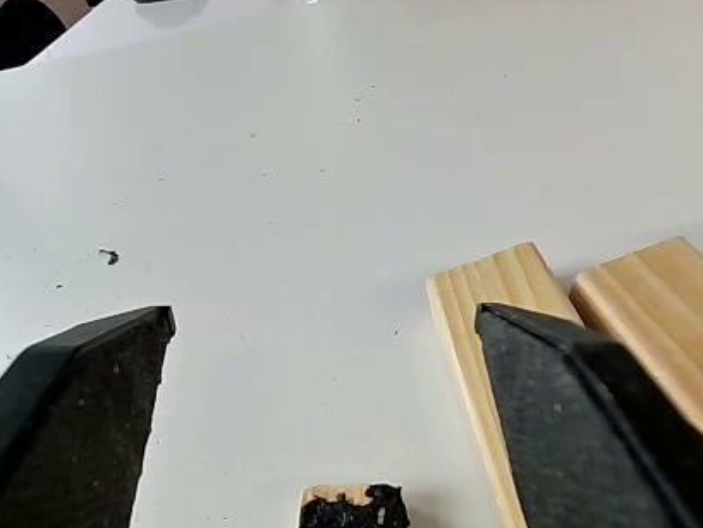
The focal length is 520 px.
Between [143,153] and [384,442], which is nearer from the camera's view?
[384,442]

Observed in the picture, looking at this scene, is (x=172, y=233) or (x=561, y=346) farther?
(x=172, y=233)

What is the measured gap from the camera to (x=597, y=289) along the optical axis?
0.500ft

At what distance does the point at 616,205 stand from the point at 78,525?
0.22 m

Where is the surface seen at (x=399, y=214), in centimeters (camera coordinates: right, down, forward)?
(2.2, -2.3, 24.1)

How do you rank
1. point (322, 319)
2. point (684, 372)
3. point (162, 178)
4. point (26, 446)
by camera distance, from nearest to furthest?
point (26, 446)
point (684, 372)
point (322, 319)
point (162, 178)

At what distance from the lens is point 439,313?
0.15m

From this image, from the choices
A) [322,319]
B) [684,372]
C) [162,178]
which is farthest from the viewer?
[162,178]

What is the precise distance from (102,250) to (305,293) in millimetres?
116

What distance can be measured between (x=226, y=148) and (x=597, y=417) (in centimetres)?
29.4

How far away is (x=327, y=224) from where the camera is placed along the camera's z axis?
0.24m

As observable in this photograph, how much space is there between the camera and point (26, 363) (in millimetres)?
65

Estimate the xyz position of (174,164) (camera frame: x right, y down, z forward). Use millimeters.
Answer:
(-109, -61, 314)

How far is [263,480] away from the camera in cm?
14.4

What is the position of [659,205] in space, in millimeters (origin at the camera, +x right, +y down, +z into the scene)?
(119, -22, 216)

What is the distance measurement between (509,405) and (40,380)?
0.07 meters

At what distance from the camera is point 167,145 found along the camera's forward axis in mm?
339

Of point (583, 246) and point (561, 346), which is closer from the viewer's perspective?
point (561, 346)

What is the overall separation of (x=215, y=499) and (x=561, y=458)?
0.340ft

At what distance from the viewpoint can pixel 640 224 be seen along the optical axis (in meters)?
0.21

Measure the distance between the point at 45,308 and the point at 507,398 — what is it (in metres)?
0.21

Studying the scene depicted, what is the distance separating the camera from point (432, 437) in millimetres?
150

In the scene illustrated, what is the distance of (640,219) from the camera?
0.693ft
